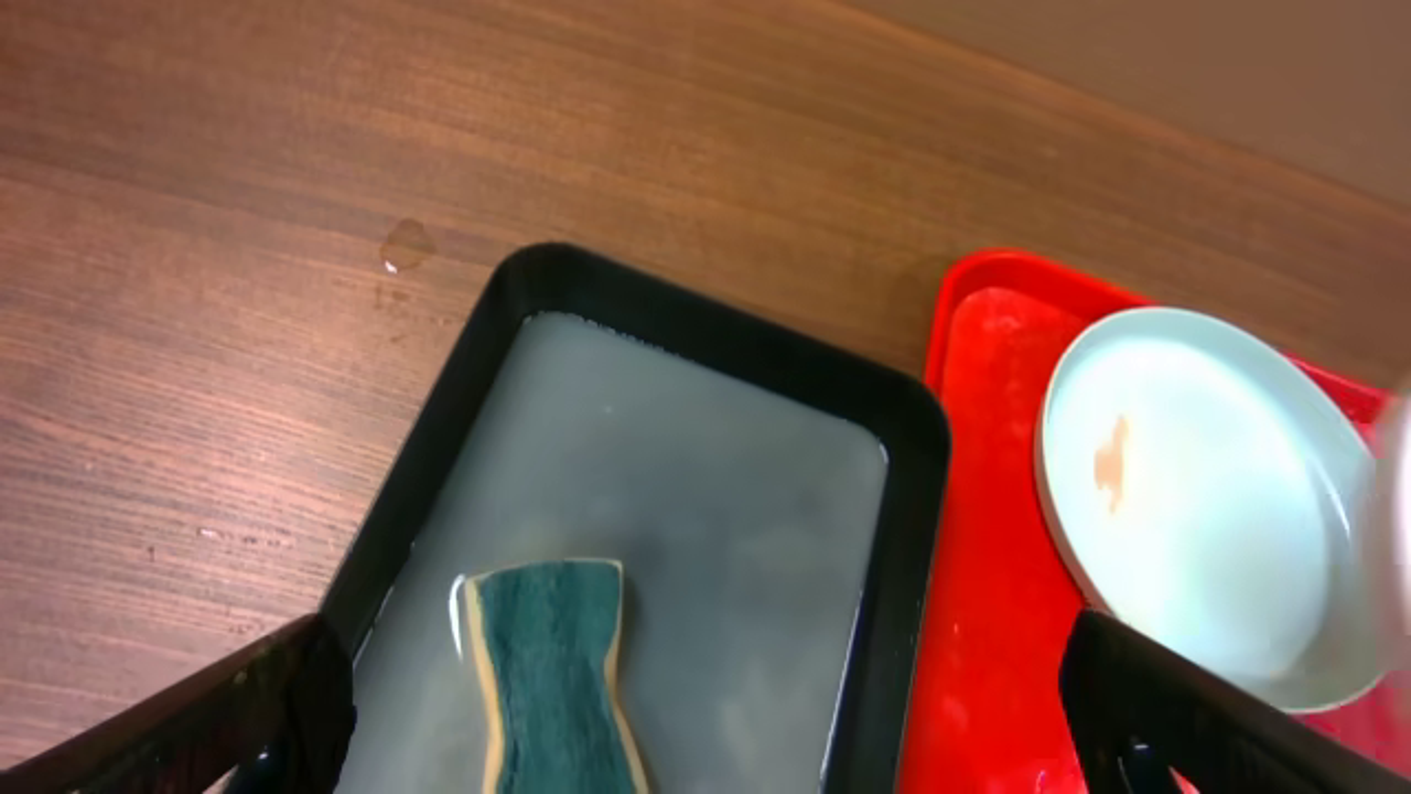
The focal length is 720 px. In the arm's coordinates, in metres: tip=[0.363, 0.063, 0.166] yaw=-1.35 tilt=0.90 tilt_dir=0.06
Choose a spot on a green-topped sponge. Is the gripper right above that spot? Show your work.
Green-topped sponge: at (545, 605)
Going straight down, the gripper lands at: (610, 691)
Offset right in the image ≈ -0.023 m
Offset up in the image ≈ 0.026 m
Image right, in the arm's axes = (cos(yaw), sin(yaw)) = (cos(-1.35), sin(-1.35)) = (0.219, -0.976)
Image up, in the arm's axes = (-sin(yaw), cos(yaw)) = (0.976, 0.219)
Move = offset right · image right + offset up · image up = -0.023 · (0.219, -0.976) + 0.026 · (0.976, 0.219) = (0.020, 0.028) m
Target = tip + move = (0.363, 0.063) + (0.020, 0.028) = (0.383, 0.091) m
Length of the move = √(0.020² + 0.028²) = 0.034 m
Lined up (within 0.02 m)? 0.034 ≥ 0.02, so no
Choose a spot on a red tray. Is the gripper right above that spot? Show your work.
Red tray: at (986, 746)
Going straight down, the gripper lands at: (610, 691)
Offset right in the image ≈ 0.148 m
Offset up in the image ≈ -0.017 m
Image right, in the arm's axes = (cos(yaw), sin(yaw)) = (cos(-1.35), sin(-1.35)) = (0.219, -0.976)
Image up, in the arm's axes = (-sin(yaw), cos(yaw)) = (0.976, 0.219)
Move = offset right · image right + offset up · image up = 0.148 · (0.219, -0.976) + (-0.017) · (0.976, 0.219) = (0.016, -0.148) m
Target = tip + move = (0.363, 0.063) + (0.016, -0.148) = (0.379, -0.085) m
Length of the move = √(0.016² + (-0.148)²) = 0.149 m
Lined up (within 0.02 m)? 0.149 ≥ 0.02, so no
